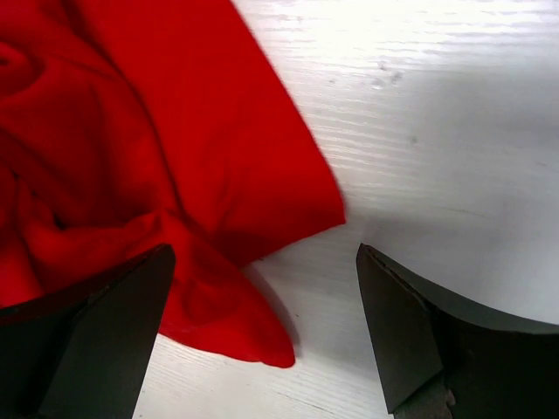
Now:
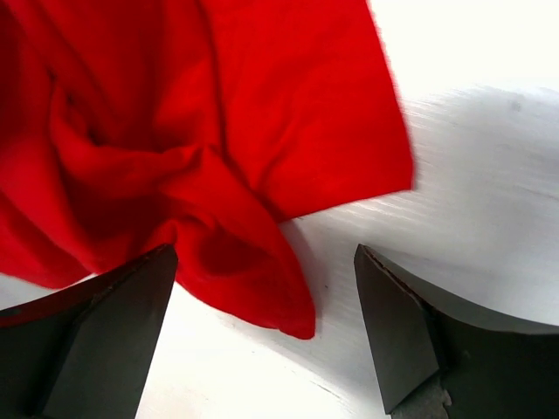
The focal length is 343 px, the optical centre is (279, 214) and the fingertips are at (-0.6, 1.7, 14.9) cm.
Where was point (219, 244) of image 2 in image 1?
[193, 296]
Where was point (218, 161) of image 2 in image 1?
[177, 223]
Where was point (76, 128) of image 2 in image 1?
[41, 218]
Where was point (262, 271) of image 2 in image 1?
[234, 314]
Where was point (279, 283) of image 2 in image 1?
[251, 322]
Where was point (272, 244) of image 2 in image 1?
[238, 288]
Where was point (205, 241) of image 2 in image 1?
[181, 295]
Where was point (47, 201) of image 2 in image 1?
[25, 295]
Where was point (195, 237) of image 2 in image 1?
[171, 293]
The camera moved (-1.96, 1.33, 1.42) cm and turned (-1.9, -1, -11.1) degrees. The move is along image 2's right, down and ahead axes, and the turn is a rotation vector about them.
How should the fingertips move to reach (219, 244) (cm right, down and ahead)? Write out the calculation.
Same point in image 1: (193, 296)
Lens distortion: small
Without the rotation = (193, 296) rotated by (1.9, 1, 11.1) degrees = (187, 267)
Parallax in x = 187 − 219 = -32 px
Pixels from centre = 187 − 279 = -92 px
Depth = (focal length × move right − pixels from centre × move ahead) ÷ parallax = (343 × (-1.96) − (-92) × 1.42) ÷ (-32) = (-672.28 − (-130.64)) ÷ (-32) = -541.64 ÷ (-32) = 16.9 cm
Right of the camera = (x − centre x) × depth ÷ focal length = (219 − 279) × 16.9 ÷ 343 = -3.0 cm
Down from the camera = (y − centre y) × depth ÷ focal length = (244 − 214) × 16.9 ÷ 343 = 1.5 cm
Offset = (right, down, depth) − fingertips = (-3.0, 1.5, 16.9) − (-0.6, 1.7, 14.9) = (-2.4, -0.2, 2.0) cm
Between the fingers? maybe
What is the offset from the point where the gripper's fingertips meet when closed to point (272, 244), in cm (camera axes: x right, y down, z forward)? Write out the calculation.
Same point in image 1: (238, 288)
Lens distortion: small
Without the rotation = (238, 288) rotated by (1.9, 1, 11.1) degrees = (232, 267)
Parallax in x = 232 − 272 = -40 px
Pixels from centre = 232 − 279 = -47 px
Depth = (focal length × move right − pixels from centre × move ahead) ÷ parallax = (343 × (-1.96) − (-47) × 1.42) ÷ (-40) = (-672.28 − (-66.74)) ÷ (-40) = -605.54 ÷ (-40) = 15.1 cm
Right of the camera = (x − centre x) × depth ÷ focal length = (272 − 279) × 15.1 ÷ 343 = -0.3 cm
Down from the camera = (y − centre y) × depth ÷ focal length = (244 − 214) × 15.1 ÷ 343 = 1.3 cm
Offset = (right, down, depth) − fingertips = (-0.3, 1.3, 15.1) − (-0.6, 1.7, 14.9) = (0.3, -0.4, 0.2) cm
Between the fingers? yes
